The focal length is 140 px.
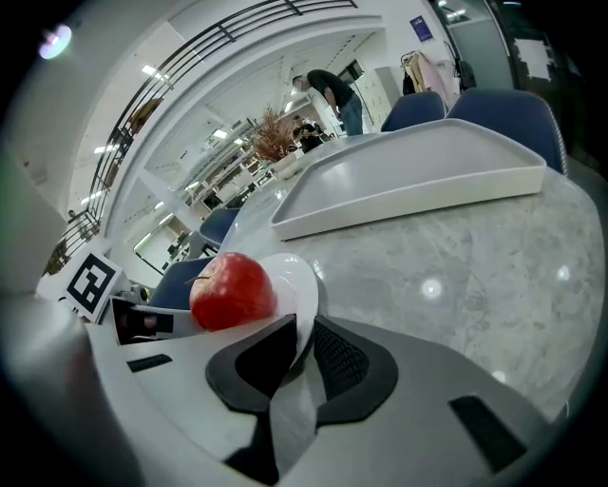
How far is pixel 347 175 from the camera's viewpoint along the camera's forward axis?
0.24m

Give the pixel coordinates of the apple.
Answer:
[233, 291]

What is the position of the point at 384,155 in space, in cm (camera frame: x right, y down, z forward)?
(14.7, -17.1, 22.3)

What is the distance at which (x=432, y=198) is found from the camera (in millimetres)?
104

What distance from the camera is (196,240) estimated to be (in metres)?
1.48

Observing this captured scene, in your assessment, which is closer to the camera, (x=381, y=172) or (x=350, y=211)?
(x=350, y=211)

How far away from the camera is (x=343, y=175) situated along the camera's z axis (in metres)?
0.25

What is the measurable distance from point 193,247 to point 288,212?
183.4cm

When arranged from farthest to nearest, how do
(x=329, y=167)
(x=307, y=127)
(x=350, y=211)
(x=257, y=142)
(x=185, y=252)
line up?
1. (x=185, y=252)
2. (x=307, y=127)
3. (x=257, y=142)
4. (x=329, y=167)
5. (x=350, y=211)

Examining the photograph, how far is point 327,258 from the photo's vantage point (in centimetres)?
15.5

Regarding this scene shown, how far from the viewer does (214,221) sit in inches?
25.96

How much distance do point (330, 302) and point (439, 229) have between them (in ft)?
0.38

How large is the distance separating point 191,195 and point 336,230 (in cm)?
328.3

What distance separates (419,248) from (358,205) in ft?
0.23

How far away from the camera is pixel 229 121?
8.759ft

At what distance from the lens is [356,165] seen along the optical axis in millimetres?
255

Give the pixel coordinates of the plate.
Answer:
[296, 277]

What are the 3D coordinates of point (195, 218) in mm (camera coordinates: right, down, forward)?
(-2127, -558, 2359)

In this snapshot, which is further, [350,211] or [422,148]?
[422,148]
